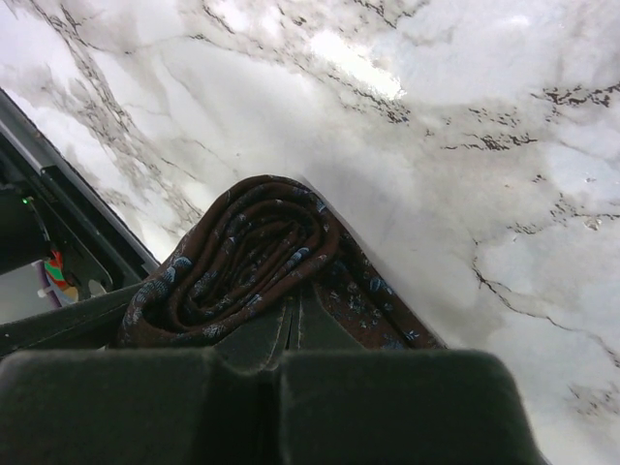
From where this photo was taken, how far away is the coil at (243, 256)?
Options: 5.2 in | 2.4 in
Answer: 5.2 in
whether the spot at (545, 327) is farther from the viewer than the spot at (299, 140)
Options: Yes | No
Answer: No
which is deeper the spot at (264, 158) or the spot at (592, 389)
Options: the spot at (264, 158) | the spot at (592, 389)
Answer: the spot at (264, 158)
How far apart, point to point, are the coil at (243, 256) and the spot at (545, 327)?
Options: 8.4 in | 4.0 in | 18.0 in | 38.5 in
Answer: 4.0 in
What's the camera's distance to the spot at (381, 125)?
Options: 9.0 in | 16.7 in | 4.9 in
Answer: 4.9 in
What's the camera depth reading for the spot at (256, 341)?
Options: 3.3 in | 9.4 in | 5.6 in | 15.7 in
Answer: 3.3 in
Find the depth of the spot at (487, 150).
Options: 7.1 in | 4.3 in
Answer: 4.3 in
Compute the norm of the vector from the spot at (487, 150) to the spot at (256, 341).
Options: 3.2 in | 1.5 in
Answer: 3.2 in
